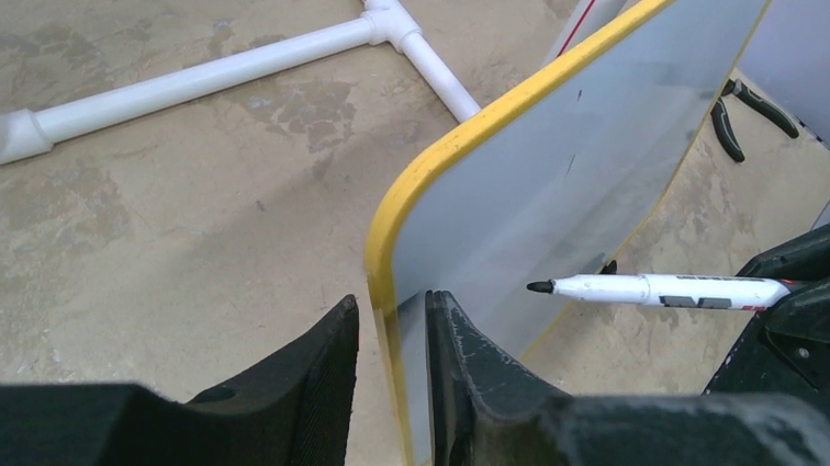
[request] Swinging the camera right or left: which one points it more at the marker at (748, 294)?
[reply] right
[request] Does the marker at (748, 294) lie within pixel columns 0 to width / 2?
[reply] no
